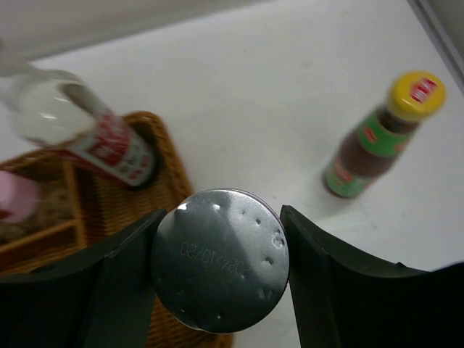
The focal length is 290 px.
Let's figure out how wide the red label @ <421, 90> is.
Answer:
1.1 centimetres
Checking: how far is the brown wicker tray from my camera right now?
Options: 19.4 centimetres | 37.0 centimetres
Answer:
37.0 centimetres
